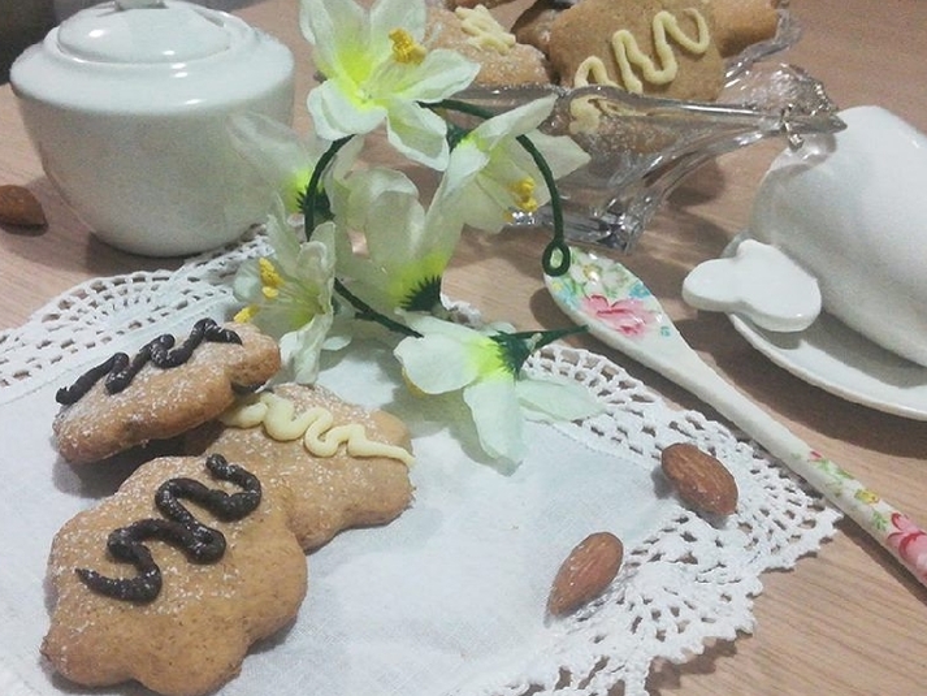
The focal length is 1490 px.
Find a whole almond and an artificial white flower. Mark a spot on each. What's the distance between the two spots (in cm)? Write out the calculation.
Whole almond: at (700, 479), depth ≈ 35.5 cm
Artificial white flower: at (490, 380), depth ≈ 38.0 cm
Gap in the image plane ≈ 5.4 cm
Depth gap = 38.0 - 35.5 = 2.5 cm
Distance = √(gap in the image plane² + depth gap²) = √(5.4² + 2.5²) = 6.0 cm
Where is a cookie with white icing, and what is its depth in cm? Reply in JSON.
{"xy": [319, 457], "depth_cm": 34.7}
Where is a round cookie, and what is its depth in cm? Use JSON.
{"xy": [185, 597], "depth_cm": 31.0}
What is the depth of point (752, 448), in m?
0.378
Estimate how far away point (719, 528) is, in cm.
35.2
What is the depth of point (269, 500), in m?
0.332
